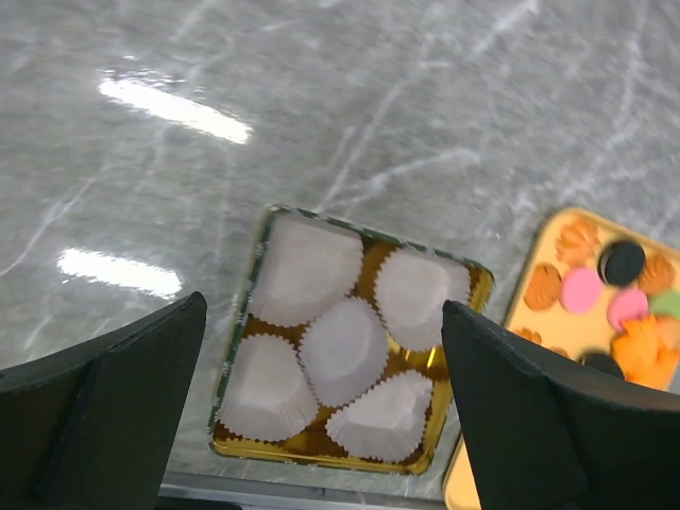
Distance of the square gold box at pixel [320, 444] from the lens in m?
0.313m.
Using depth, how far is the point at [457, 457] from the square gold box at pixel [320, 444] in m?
0.147m.
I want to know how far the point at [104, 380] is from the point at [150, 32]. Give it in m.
0.258m.
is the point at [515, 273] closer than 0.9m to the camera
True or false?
True.
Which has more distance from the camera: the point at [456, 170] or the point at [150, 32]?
The point at [456, 170].
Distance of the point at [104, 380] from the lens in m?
0.086m.
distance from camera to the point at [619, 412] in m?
0.056m.
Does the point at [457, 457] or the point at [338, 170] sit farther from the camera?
The point at [457, 457].
